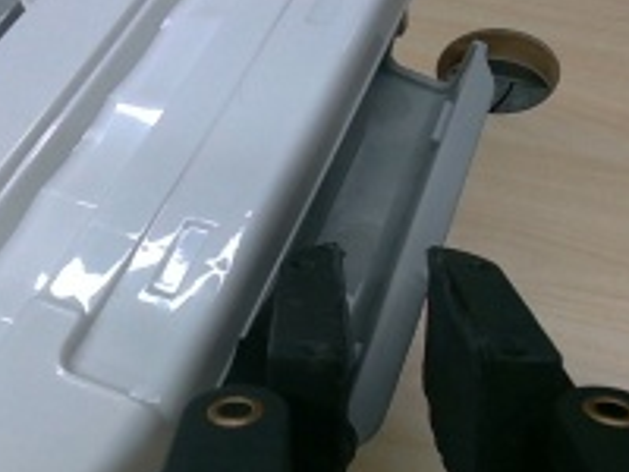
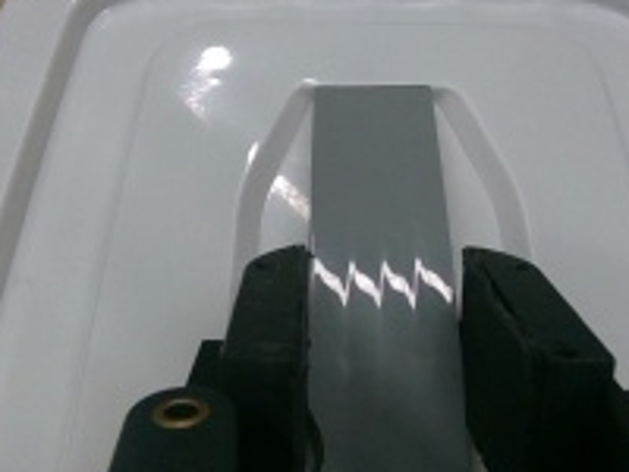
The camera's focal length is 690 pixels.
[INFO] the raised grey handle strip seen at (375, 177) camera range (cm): 13.1
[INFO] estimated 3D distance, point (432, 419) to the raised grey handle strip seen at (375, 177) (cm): 5.2
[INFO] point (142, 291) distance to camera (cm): 13.3
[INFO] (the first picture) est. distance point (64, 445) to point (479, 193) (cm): 19.8
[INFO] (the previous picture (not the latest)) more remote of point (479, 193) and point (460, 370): point (479, 193)
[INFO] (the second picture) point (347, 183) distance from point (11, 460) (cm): 7.5
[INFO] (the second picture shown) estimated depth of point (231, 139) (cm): 16.0
